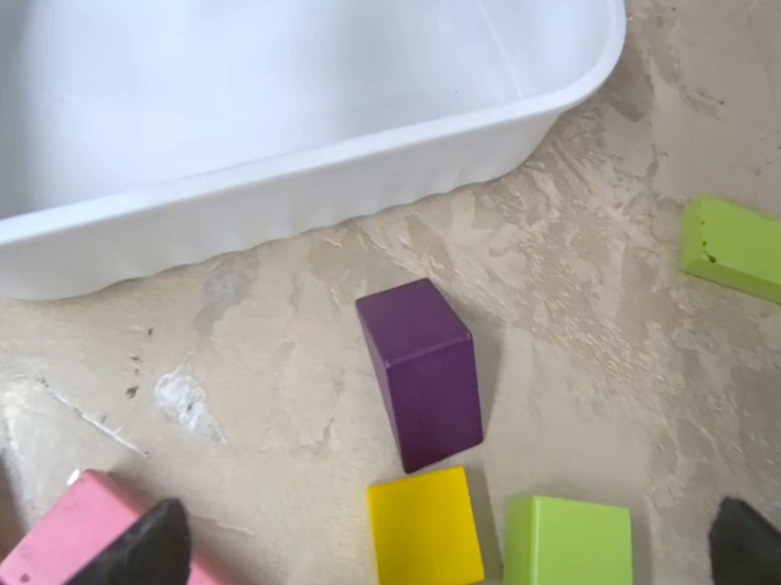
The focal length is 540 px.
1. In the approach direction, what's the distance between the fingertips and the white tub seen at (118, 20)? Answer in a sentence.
Along where the gripper points, the separation between its tips and the white tub is 17.5 centimeters.
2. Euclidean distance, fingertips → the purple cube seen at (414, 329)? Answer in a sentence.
The purple cube lies roughly 8.4 centimeters from the fingertips.
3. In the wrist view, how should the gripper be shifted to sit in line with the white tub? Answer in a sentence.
To center the white tub on the tool axis, the gripper moves 14.0 centimeters to the left and 6.1 centimeters up.
